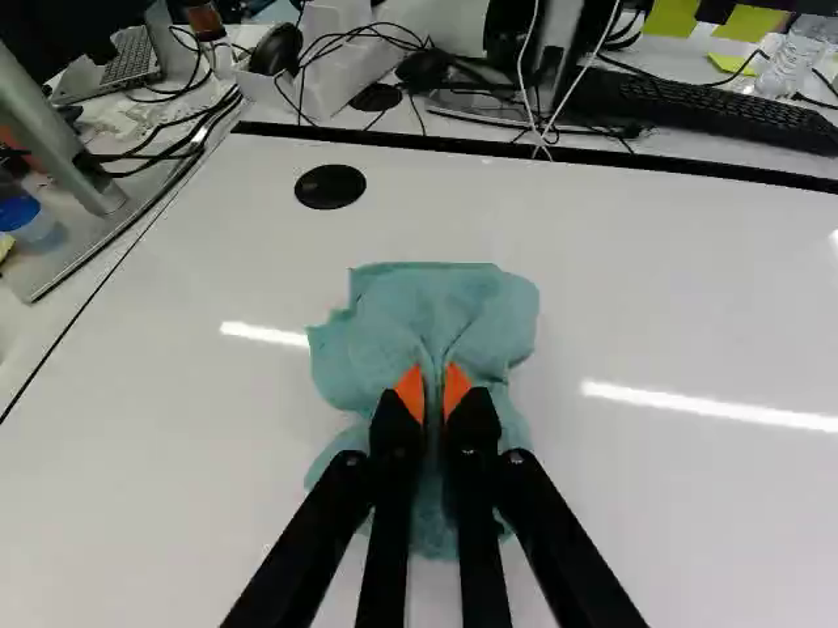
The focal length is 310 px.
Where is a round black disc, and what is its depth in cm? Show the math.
Position in the image: (333, 186)
Edges: (295, 187), (365, 187)
Apparent size = 365 − 295 = 70 px
Physical size ≈ 8.9 cm
Distance from the camera = focal length × physical size ÷ apparent size = 310 × 8.9 ÷ 70 = 39.4 cm
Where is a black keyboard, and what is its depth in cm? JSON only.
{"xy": [606, 97], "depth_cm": 43.8}
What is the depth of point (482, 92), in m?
0.474
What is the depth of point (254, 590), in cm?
8.2
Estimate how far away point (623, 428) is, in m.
0.248
